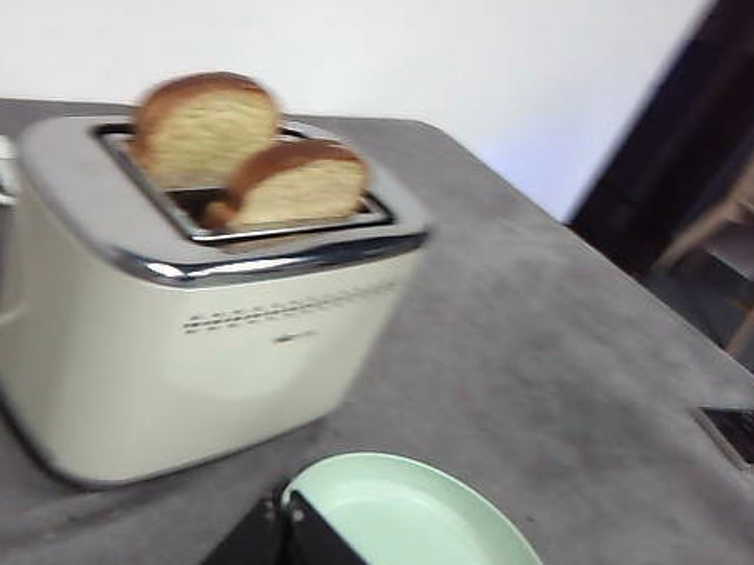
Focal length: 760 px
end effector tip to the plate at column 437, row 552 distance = 42 cm
